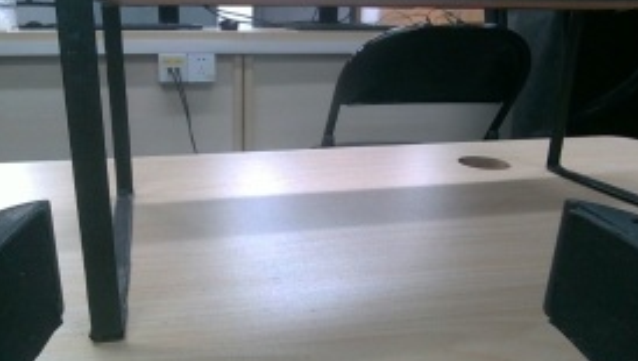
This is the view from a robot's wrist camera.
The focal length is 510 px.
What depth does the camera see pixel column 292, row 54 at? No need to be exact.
1646mm
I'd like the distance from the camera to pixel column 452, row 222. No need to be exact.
418mm
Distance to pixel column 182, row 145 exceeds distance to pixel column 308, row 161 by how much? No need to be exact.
1013mm
